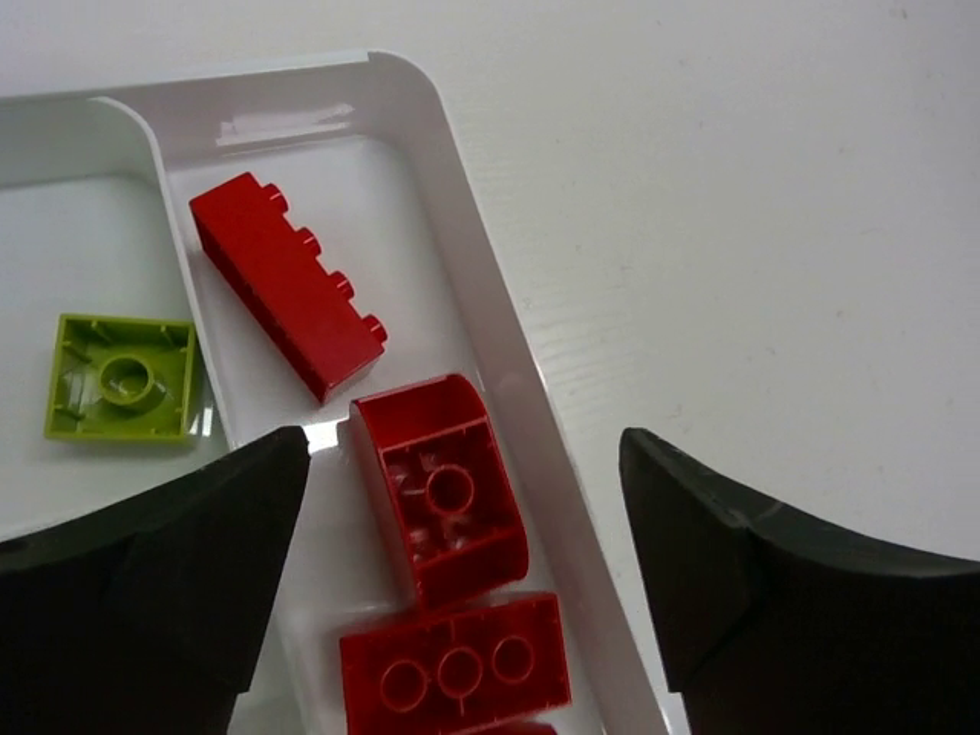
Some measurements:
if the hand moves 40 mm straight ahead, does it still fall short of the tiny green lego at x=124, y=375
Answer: No
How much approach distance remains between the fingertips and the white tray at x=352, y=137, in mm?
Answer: 116 mm
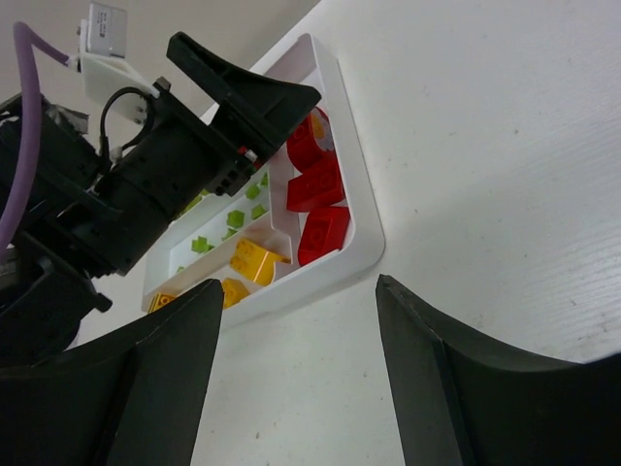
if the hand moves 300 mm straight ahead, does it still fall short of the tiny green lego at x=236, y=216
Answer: No
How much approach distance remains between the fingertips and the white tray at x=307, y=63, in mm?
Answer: 353 mm
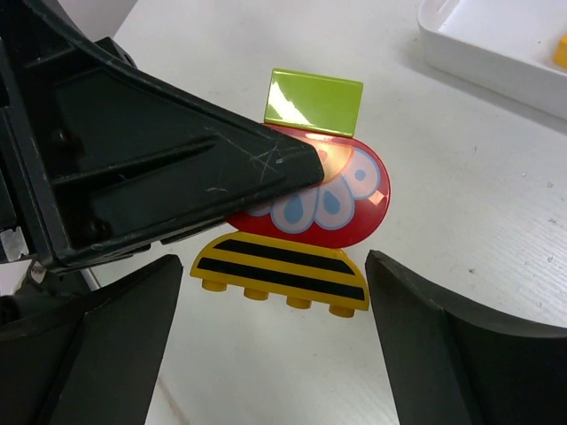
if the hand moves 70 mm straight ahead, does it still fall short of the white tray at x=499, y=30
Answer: Yes
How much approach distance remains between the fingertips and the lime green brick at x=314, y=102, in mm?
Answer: 24 mm
